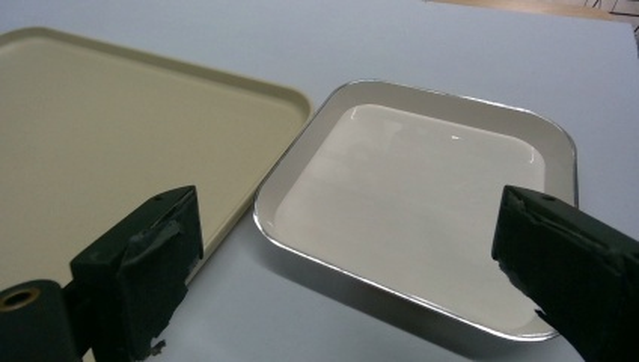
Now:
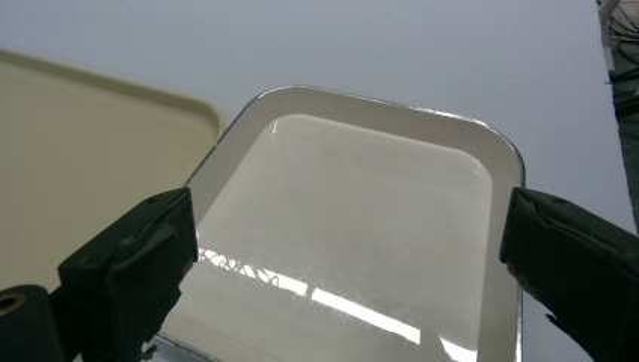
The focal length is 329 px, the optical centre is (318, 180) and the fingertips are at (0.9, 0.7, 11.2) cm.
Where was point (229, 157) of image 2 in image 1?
[315, 139]
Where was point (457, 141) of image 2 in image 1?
[512, 129]
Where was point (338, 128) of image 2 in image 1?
[407, 117]
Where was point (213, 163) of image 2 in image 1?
[301, 143]
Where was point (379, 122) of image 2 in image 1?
[443, 113]
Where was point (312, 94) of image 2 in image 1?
[386, 87]
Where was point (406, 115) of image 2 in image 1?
[468, 106]
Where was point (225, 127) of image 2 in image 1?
[314, 112]
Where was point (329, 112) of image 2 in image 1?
[399, 103]
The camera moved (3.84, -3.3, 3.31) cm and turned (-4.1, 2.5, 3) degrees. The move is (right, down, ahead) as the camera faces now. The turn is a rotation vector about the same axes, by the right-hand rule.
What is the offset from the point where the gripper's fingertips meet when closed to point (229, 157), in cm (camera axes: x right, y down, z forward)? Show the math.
Match in image 1: (315, 139)
Lens distortion: small
Corrected for the turn = (315, 139) rotated by (4.1, -2.5, -3) degrees = (298, 115)
Disparity in x = 298 - 229 = 69 px
Pixels from centre = 298 - 318 = -20 px
Depth = (focal length * move right - pixels from centre * move ahead) / disparity = (329 * 3.84 - (-20) * 3.31) / 69 = (1263.36 - (-66.2)) / 69 = 1329.56 / 69 = 19.3 cm
Right of the camera = (x - centre x) * depth / focal length = (229 - 318) * 19.3 / 329 = -5.2 cm
Down from the camera = (y - centre y) * depth / focal length = (157 - 180) * 19.3 / 329 = -1.3 cm
Offset = (right, down, depth) - fingertips = (-5.2, -1.3, 19.3) - (0.9, 0.7, 11.2) = (-6.1, -2.0, 8.1) cm
Between the fingers? no
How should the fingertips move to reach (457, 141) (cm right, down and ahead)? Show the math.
Match in image 1: (512, 129)
Lens distortion: small
Corrected for the turn = (512, 129) rotated by (4.1, -2.5, -3) degrees = (492, 96)
Disparity in y = 96 - 141 = -45 px
Pixels from centre = 96 - 180 = -84 px
Depth = (focal length * move down - pixels from centre * move ahead) / disparity = (329 * (-3.3) - (-84) * 3.31) / (-45) = (-1085.7 - (-278.04)) / (-45) = -807.66 / (-45) = 17.9 cm
Right of the camera = (x - centre x) * depth / focal length = (457 - 318) * 17.9 / 329 = 7.6 cm
Down from the camera = (y - centre y) * depth / focal length = (141 - 180) * 17.9 / 329 = -2.1 cm
Offset = (right, down, depth) - fingertips = (7.6, -2.1, 17.9) - (0.9, 0.7, 11.2) = (6.7, -2.8, 6.7) cm
Between the fingers? no
